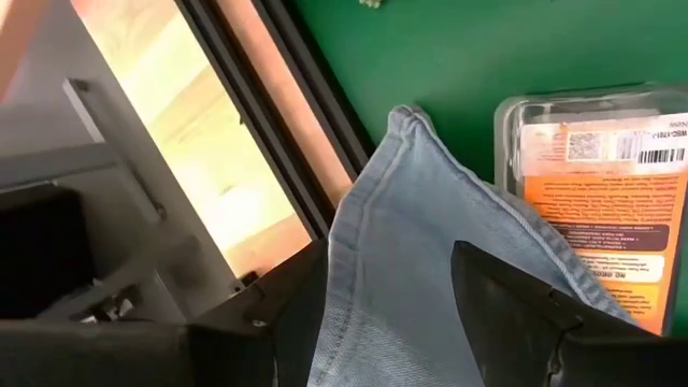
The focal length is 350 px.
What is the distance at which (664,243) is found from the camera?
156 millimetres

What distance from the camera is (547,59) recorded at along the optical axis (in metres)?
0.190

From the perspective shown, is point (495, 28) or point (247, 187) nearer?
point (495, 28)

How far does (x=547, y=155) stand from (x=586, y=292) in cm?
6.5

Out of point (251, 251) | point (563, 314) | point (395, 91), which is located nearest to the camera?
point (563, 314)

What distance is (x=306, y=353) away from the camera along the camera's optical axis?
0.082 metres

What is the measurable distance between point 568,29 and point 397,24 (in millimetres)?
93

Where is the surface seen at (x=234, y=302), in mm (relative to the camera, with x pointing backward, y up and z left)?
(-66, -20, 21)

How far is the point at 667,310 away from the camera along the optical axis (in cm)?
16.5

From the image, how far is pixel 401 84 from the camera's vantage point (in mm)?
223

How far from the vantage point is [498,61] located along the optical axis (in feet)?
0.653

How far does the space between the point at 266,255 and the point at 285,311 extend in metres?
0.256

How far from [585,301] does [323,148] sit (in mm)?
175

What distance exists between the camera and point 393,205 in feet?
0.674

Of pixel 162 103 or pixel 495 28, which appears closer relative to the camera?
pixel 495 28

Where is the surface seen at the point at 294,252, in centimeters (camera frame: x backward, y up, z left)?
(-29.8, -4.7, 4.5)

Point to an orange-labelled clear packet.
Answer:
[602, 184]

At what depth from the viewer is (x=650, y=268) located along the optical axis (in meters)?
0.161
